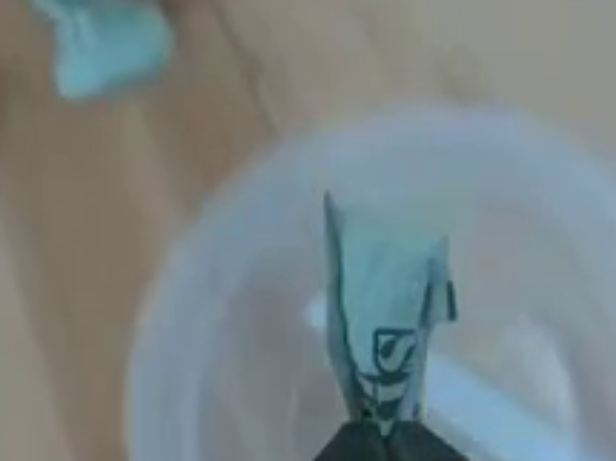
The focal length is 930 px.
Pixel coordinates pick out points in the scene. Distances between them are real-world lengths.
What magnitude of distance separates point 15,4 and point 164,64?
5.1 cm

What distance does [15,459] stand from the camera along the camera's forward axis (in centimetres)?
22.6

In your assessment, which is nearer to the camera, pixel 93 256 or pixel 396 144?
pixel 396 144

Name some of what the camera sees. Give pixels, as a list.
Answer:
- small round clear plastic cup (577,293)

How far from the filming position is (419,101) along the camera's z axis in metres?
0.237

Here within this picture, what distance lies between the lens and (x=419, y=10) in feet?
0.805

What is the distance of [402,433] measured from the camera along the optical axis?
101 mm

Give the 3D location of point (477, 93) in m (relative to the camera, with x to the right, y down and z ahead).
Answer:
(0.042, -0.034, 0.236)

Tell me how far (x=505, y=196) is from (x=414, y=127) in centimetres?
2.3

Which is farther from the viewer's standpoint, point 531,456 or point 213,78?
point 213,78

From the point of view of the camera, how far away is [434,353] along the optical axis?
0.216 meters

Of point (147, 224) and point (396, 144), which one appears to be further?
point (147, 224)

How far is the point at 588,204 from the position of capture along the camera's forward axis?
170 millimetres

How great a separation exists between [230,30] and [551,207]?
113 mm

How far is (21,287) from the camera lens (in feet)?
0.787

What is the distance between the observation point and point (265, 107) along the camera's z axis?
0.244m

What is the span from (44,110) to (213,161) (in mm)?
52

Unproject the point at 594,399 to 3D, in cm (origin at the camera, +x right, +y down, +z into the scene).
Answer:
(6.4, 3.8, 20.7)
